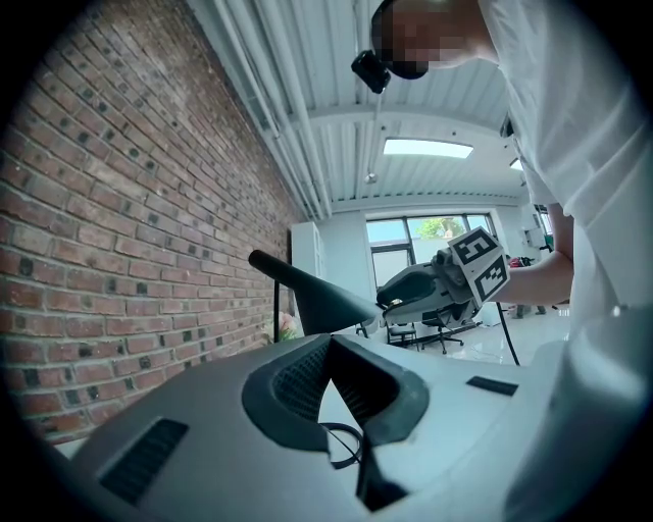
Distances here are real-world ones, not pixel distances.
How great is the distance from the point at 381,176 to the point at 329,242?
5.007 ft

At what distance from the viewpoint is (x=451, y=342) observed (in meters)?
2.072

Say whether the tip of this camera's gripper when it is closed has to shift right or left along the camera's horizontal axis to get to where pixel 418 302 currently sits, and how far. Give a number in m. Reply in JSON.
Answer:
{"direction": "right", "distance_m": 0.121}

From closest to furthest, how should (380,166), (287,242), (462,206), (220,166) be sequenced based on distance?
(220,166) → (287,242) → (380,166) → (462,206)

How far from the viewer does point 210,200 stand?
0.634 metres

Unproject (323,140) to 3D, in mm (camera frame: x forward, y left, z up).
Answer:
(1665, 57, 1494)

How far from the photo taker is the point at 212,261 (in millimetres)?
643

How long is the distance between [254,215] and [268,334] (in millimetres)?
873

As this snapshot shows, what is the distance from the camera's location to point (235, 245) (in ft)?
2.715

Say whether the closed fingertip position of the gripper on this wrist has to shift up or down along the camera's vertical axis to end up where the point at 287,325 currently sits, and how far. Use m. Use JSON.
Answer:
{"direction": "down", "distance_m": 0.200}

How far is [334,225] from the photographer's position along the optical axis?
3029 mm

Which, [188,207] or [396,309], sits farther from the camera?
[188,207]

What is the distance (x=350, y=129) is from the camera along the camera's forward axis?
1548 mm

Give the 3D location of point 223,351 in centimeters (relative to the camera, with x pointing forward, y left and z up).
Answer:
(60.9, 51.5, -45.7)

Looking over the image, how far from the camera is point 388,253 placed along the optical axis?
3.069 metres

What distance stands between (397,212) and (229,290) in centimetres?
323.0

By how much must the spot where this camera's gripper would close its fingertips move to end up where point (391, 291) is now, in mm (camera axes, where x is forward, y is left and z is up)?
(139, -99, -2)

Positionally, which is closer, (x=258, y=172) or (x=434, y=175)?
(x=258, y=172)

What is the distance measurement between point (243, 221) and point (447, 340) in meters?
3.248

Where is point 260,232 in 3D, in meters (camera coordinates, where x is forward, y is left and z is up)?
(1.145, 0.531, 0.202)

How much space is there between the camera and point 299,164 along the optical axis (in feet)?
5.143

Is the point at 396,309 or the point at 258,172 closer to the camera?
the point at 396,309

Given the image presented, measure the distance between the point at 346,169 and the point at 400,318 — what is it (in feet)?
8.376

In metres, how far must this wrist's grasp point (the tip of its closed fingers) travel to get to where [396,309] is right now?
0.135

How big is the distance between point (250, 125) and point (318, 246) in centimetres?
146.9

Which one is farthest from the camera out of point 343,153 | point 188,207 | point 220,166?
point 343,153

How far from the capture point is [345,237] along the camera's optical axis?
2962mm
